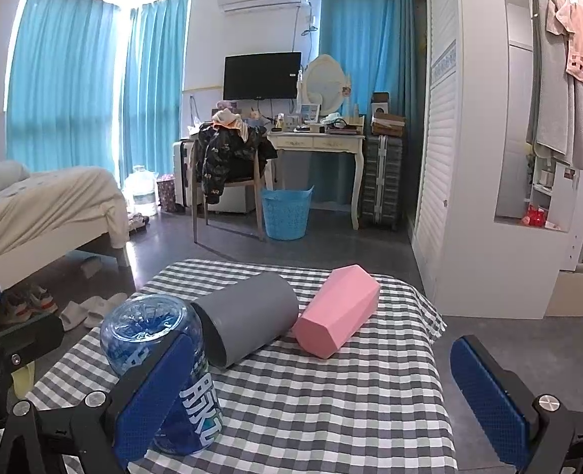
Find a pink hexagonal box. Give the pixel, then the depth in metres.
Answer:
(338,309), 0.29 metres
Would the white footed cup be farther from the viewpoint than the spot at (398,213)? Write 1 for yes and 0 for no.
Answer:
I can't find the white footed cup in this picture.
